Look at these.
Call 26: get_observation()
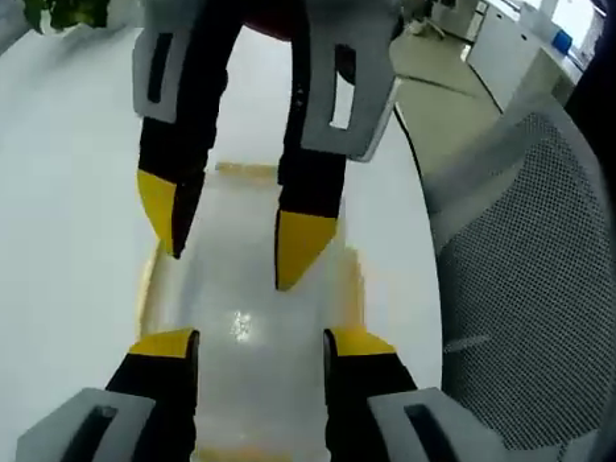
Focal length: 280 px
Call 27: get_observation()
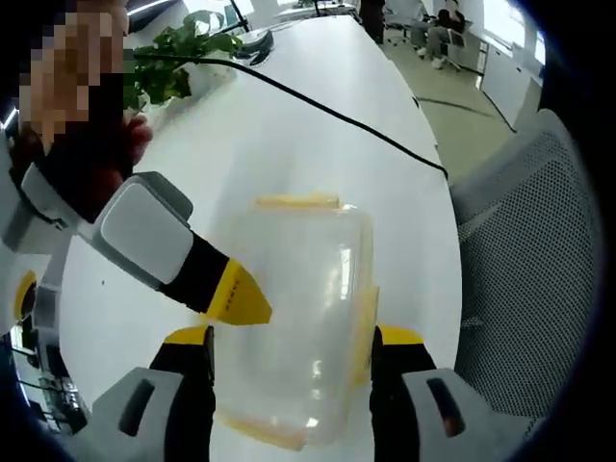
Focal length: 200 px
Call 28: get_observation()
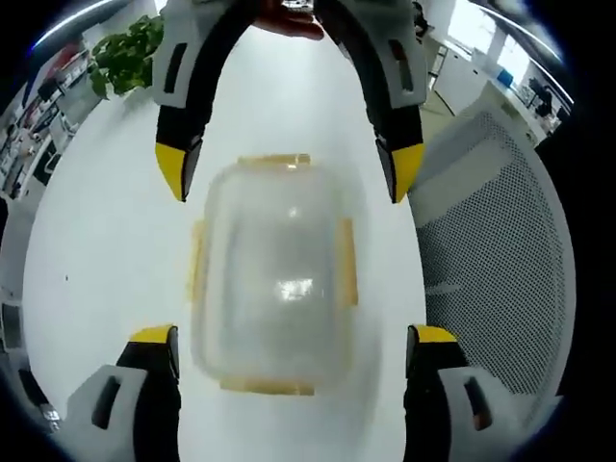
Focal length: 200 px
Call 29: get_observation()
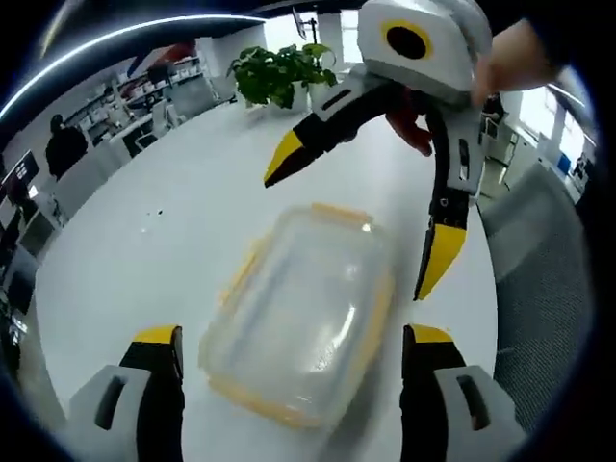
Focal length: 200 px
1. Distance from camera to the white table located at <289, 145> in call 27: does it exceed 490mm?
no
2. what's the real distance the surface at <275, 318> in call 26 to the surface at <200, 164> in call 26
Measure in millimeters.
Roughly 137mm in a straight line.
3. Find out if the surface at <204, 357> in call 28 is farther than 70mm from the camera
yes
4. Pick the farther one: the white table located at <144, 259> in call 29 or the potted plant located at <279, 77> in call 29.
The potted plant lies farther out.
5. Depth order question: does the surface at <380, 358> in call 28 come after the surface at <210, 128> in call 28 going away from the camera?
no
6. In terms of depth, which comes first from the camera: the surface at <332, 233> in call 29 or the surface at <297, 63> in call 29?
The surface at <332, 233> in call 29, I think.
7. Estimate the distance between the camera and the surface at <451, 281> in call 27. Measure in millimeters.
Around 159mm.
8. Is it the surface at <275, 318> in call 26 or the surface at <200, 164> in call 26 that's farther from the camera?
I think the surface at <275, 318> in call 26.
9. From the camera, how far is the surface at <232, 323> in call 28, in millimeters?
Approximately 182mm.
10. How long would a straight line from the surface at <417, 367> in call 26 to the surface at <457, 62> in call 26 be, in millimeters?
Looks like 2884mm.
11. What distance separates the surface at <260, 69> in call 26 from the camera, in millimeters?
Estimated at 342mm.
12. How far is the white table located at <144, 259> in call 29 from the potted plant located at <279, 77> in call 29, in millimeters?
Roughly 623mm in a straight line.
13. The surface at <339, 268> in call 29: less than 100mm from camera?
no
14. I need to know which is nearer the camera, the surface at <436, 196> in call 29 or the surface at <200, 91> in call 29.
The surface at <436, 196> in call 29 is in front.
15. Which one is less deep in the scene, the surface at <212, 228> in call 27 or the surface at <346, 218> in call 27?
It's the surface at <346, 218> in call 27.
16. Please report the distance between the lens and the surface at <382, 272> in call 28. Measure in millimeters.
Maybe 201mm.
